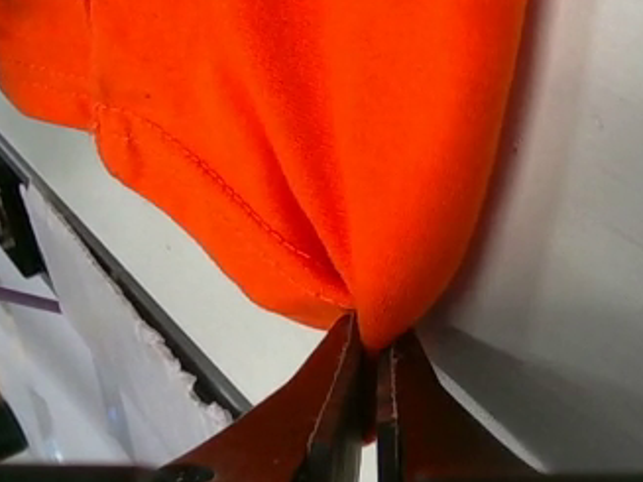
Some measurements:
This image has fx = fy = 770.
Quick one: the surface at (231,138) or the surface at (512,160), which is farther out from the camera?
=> The surface at (231,138)
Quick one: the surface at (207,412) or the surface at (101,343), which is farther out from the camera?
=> The surface at (101,343)
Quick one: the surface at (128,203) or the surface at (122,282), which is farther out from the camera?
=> The surface at (122,282)
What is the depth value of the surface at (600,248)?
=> Approx. 103 millimeters
